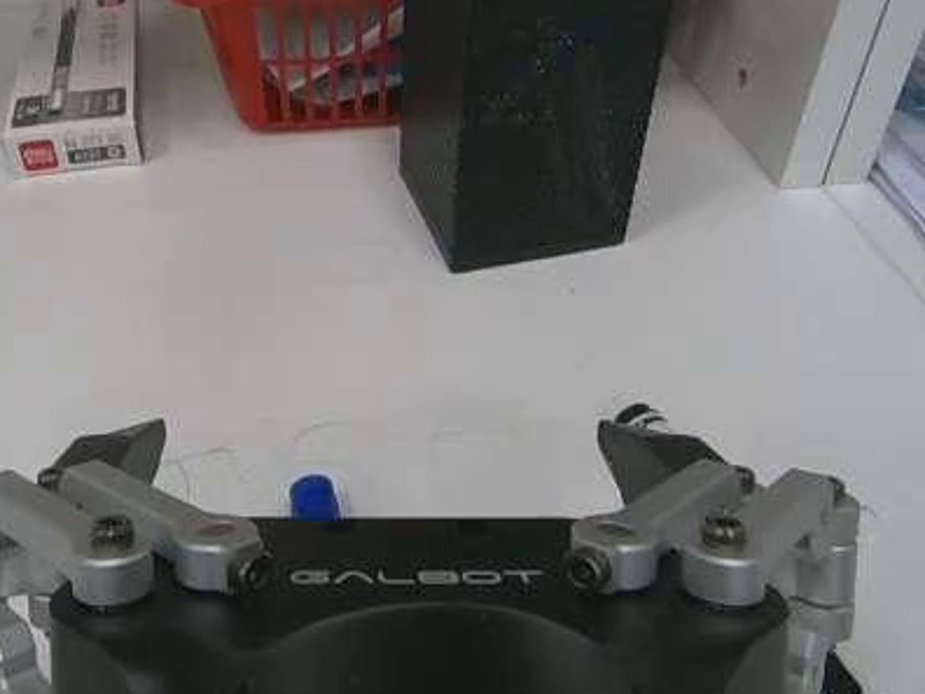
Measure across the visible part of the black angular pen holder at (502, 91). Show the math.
Actual size ≈ 9.3 cm
Endpoints: (404, 89), (651, 95)
Apparent size = sqrt((651 - 404)^2 + (95 - 89)^2) = 247 px
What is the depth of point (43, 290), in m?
0.346
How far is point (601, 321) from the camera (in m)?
0.324
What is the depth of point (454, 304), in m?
0.334
